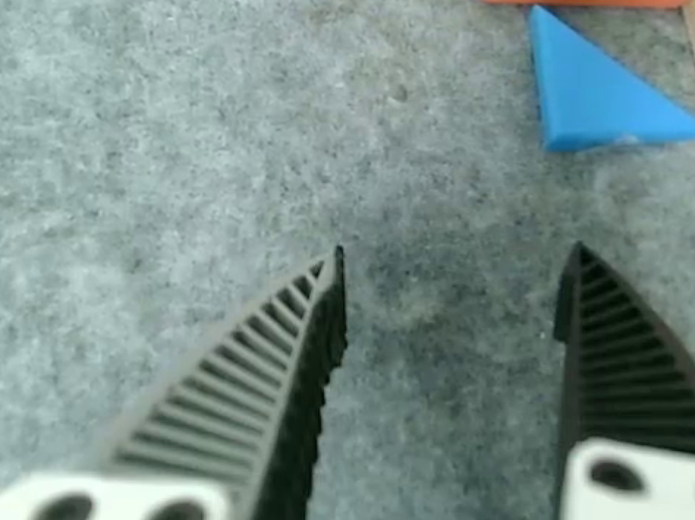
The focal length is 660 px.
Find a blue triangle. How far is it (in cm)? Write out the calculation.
Pixel: (594, 101)
Endpoints: (560, 150), (622, 64)
Apparent span = √((622 − 560)² + (150 − 64)²) = 106 px
Real span ≈ 2.4 cm
Depth = focal length × real span ÷ apparent span = 660 × 2.4 ÷ 106 = 14.9 cm
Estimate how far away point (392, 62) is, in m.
0.159
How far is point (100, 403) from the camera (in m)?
0.144
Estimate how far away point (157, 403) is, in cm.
9.0
